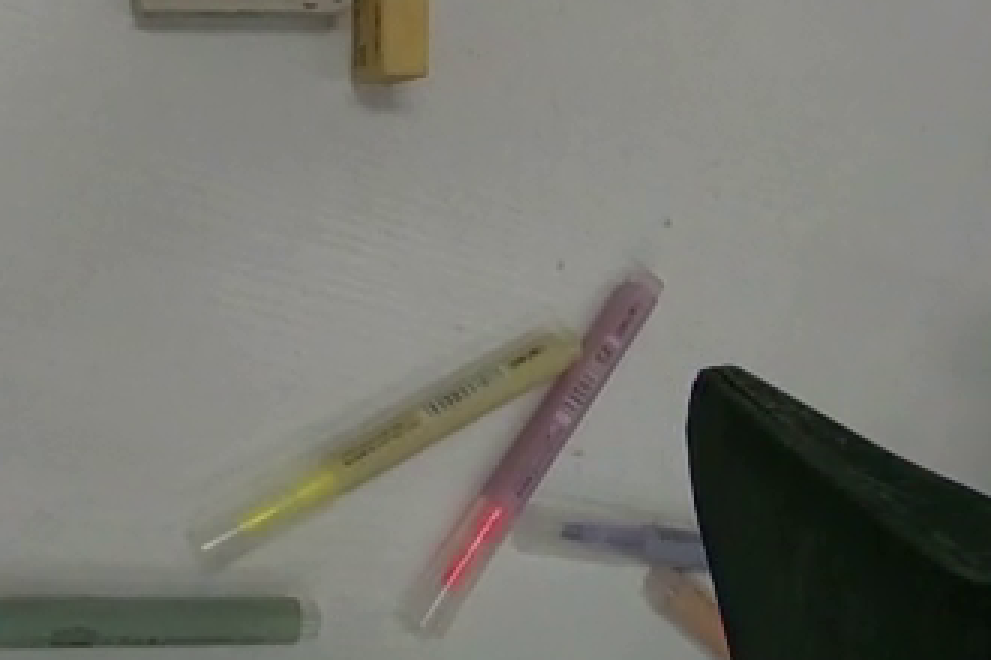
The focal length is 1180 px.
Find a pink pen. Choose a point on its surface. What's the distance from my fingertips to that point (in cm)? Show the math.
Where the fingertips would meet: at (325, 383), depth ≈ 14.9 cm
Pink pen: at (430, 607), depth ≈ 31.7 cm
Ahead = object depth − fingertip depth = 31.7 − 14.9 = 16.8 cm
Right of the fingertips ≈ 2.2 cm
Down from the fingertips ≈ 8.0 cm
Straight-line distance = √(ahead² + right² + down²) = √(16.8² + 2.2² + 8.0²) = 18.7 cm
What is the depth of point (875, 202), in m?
0.383
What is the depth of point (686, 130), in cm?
35.2
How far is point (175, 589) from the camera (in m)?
0.290
